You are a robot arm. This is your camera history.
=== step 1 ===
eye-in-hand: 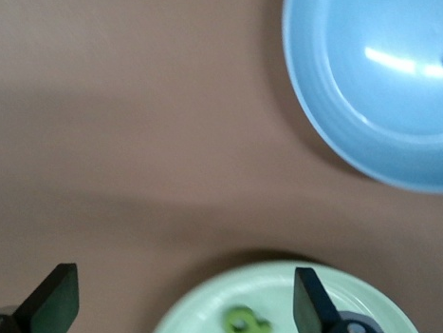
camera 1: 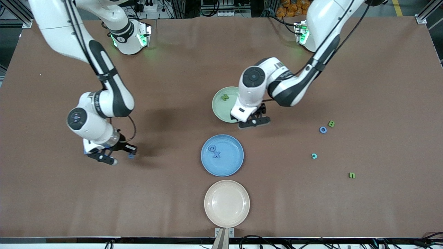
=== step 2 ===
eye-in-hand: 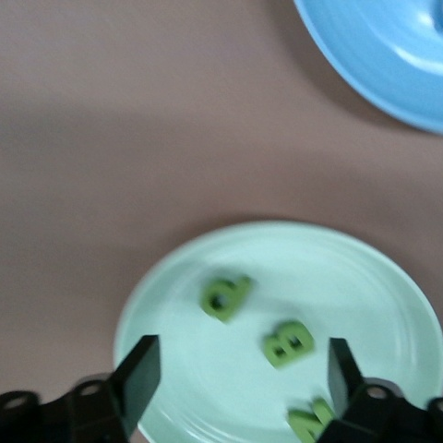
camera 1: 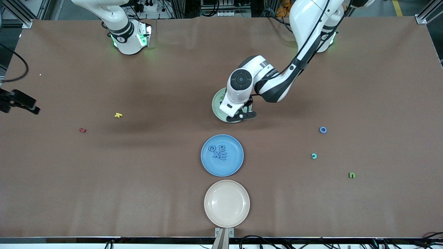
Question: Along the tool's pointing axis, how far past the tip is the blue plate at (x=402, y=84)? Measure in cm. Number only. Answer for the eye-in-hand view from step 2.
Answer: 2.4

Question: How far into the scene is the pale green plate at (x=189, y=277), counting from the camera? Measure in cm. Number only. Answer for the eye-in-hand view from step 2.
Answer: 21.6

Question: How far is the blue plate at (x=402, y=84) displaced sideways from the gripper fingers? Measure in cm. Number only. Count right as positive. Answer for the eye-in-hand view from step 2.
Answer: 7.8

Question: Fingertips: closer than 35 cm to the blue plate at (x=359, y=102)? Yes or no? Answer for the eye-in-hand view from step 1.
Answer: Yes.

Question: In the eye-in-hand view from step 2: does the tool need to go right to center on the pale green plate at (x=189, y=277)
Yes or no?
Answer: No.

